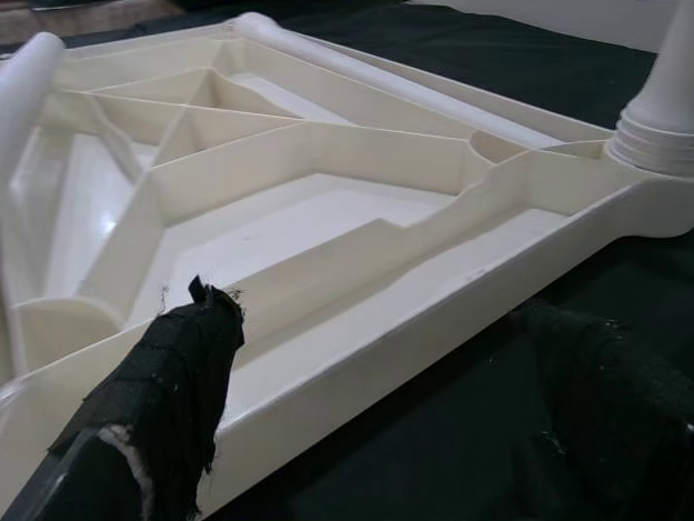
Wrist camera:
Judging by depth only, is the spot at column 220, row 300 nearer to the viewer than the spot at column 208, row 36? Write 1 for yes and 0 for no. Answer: 1
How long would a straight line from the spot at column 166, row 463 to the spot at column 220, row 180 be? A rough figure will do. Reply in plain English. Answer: Just about 20 centimetres.
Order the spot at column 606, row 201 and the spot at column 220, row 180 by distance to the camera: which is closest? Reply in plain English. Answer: The nearer one is the spot at column 606, row 201.
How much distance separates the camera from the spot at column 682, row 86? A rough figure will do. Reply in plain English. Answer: Depth: 19 centimetres.
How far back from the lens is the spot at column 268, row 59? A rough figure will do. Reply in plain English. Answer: Roughly 41 centimetres from the viewpoint.
